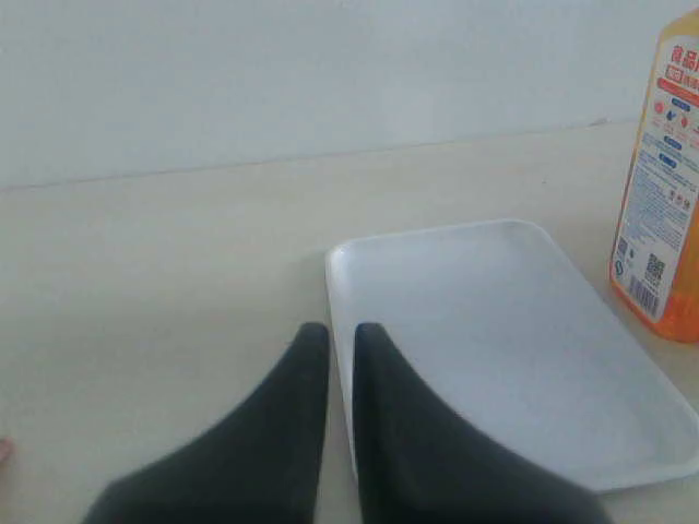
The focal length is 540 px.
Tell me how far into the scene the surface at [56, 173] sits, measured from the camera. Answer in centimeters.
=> The camera is 67.9 centimetres from the surface at [56, 173].
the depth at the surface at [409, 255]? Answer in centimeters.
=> That's 48.1 centimetres.
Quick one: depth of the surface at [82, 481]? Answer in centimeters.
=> I'd estimate 31.5 centimetres.
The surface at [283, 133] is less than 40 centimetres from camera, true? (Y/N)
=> N
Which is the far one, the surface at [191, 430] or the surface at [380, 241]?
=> The surface at [380, 241].
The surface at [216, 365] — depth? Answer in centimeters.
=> Estimated at 38.6 centimetres.
